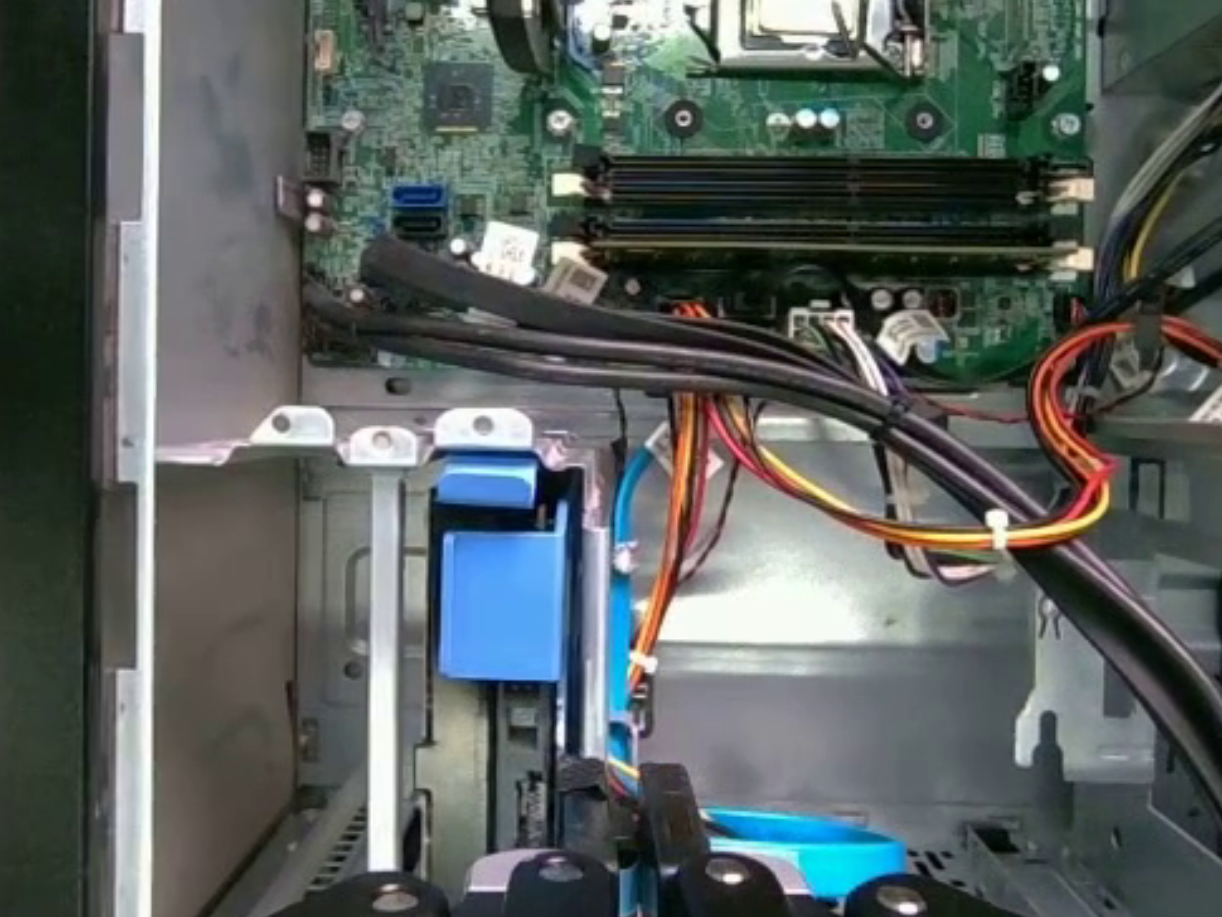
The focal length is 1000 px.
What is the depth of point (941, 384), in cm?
30.7
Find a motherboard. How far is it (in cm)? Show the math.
Position in the image: (729, 51)
Opposite edges: (308, 86), (1084, 86)
Apparent size = 1084 - 308 = 776 px
Real size ≈ 24.4 cm
Depth = focal length · real size / apparent size = 1000 · 24.4 / 776 = 31.4 cm
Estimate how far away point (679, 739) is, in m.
0.329
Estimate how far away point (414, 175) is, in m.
0.316
